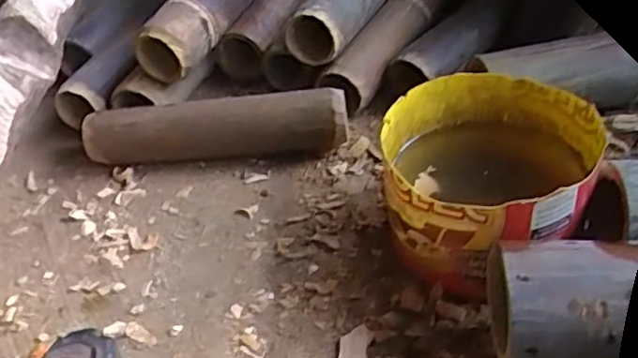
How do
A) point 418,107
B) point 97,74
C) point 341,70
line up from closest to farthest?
point 418,107
point 341,70
point 97,74

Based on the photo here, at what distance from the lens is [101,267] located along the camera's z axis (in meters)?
0.52

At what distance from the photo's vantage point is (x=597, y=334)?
346 mm

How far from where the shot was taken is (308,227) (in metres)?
0.52

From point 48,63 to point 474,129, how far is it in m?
0.43

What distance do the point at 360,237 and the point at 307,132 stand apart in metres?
0.11

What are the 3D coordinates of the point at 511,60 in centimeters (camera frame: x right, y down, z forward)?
(16.2, -10.0, 53.9)

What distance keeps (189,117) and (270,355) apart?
237mm

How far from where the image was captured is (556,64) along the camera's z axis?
531mm

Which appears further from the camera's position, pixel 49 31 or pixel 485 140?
pixel 49 31

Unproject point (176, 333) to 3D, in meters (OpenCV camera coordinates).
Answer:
(-0.102, 0.110, 0.460)

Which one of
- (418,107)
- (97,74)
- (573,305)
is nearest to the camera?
(573,305)

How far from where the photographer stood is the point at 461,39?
60.9 centimetres

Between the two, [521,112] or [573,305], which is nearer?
[573,305]

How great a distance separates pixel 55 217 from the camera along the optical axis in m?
0.57

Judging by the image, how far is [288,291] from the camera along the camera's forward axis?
0.48 meters

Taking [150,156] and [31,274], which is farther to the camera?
[150,156]

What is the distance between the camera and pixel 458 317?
1.442ft

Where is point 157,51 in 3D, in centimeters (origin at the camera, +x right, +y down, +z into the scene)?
(-15.2, -12.0, 60.3)

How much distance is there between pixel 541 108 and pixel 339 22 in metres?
0.21

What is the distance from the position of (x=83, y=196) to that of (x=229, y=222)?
146 mm

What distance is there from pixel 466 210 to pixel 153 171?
1.050 feet

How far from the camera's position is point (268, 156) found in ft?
1.93
